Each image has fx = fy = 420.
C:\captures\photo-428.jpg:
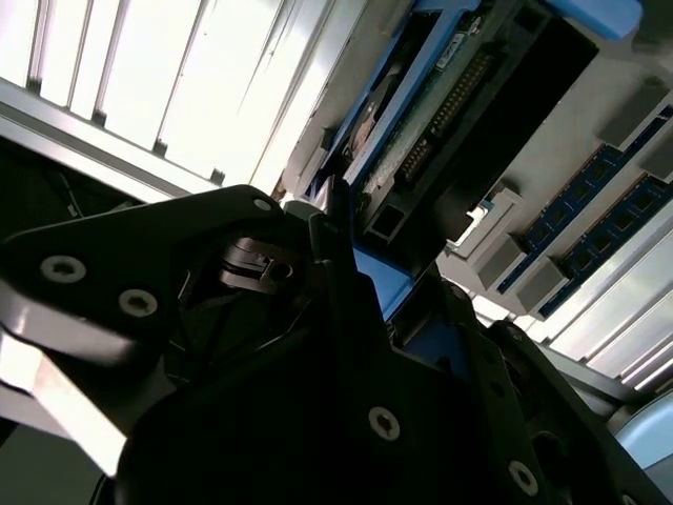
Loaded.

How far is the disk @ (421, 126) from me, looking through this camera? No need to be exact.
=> 5 inches
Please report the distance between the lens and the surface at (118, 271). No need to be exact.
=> 3 inches
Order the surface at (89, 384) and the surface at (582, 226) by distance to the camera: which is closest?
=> the surface at (89, 384)
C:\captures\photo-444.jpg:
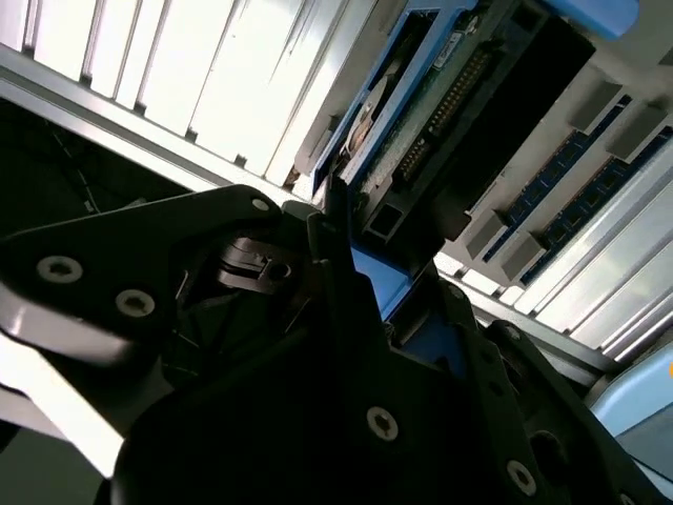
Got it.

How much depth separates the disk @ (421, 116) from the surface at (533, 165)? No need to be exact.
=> 6 inches
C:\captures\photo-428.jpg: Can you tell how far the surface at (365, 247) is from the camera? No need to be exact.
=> 5 inches
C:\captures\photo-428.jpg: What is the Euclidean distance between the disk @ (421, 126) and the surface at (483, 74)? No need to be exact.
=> 1 inch
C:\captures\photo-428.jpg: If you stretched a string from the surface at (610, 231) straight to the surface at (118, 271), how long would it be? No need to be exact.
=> 11 inches
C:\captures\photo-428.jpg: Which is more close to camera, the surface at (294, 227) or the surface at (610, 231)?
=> the surface at (294, 227)
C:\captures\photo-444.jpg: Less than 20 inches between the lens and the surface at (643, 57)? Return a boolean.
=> true
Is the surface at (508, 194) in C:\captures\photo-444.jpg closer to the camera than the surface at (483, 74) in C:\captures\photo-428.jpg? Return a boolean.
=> false
